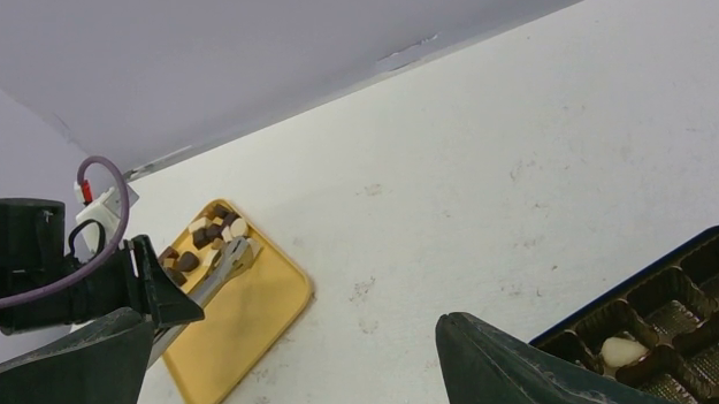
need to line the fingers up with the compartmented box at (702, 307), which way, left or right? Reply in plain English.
Relative to the gripper, the compartmented box is on the right.
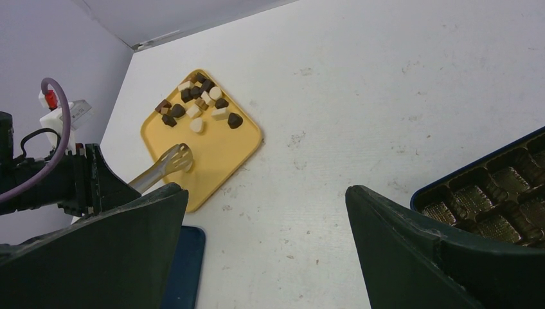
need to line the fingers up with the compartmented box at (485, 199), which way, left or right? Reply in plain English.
Relative to the gripper, the compartmented box at (485, 199) is on the right.
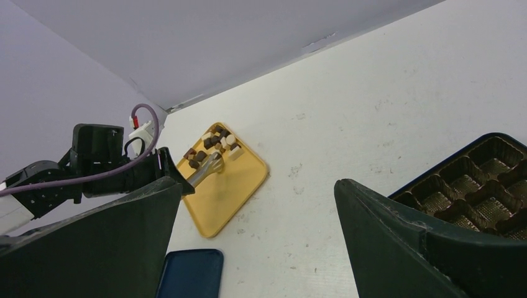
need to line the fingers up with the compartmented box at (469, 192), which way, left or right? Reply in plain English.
Relative to the gripper, the compartmented box at (469, 192) is on the right.
